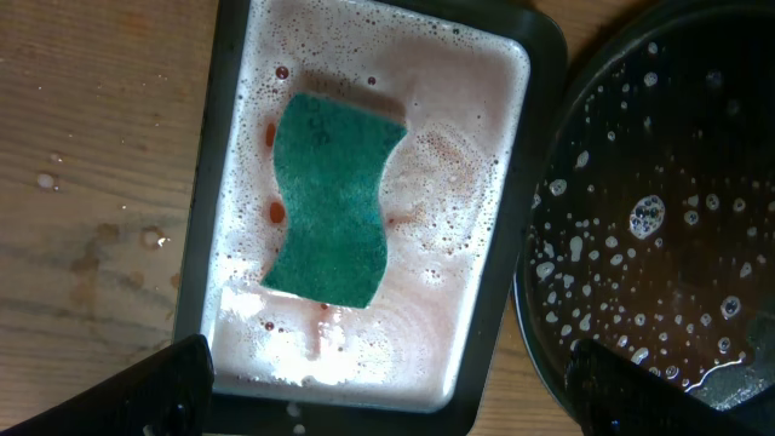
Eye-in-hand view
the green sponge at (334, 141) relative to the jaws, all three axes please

3.1 cm to the left, 1.4 cm up, 14.7 cm forward

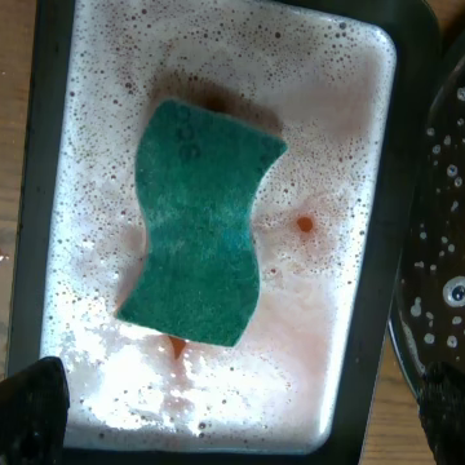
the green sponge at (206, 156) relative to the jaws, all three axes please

1.8 cm to the left, 1.5 cm up, 13.1 cm forward

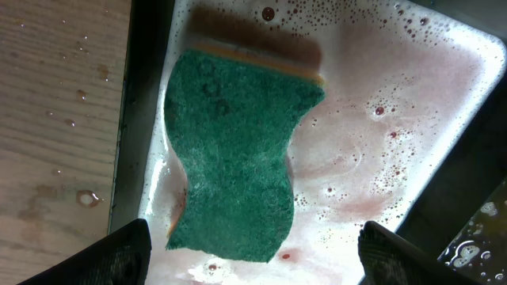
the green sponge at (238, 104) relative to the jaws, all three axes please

0.7 cm to the left, 3.5 cm up, 4.7 cm forward

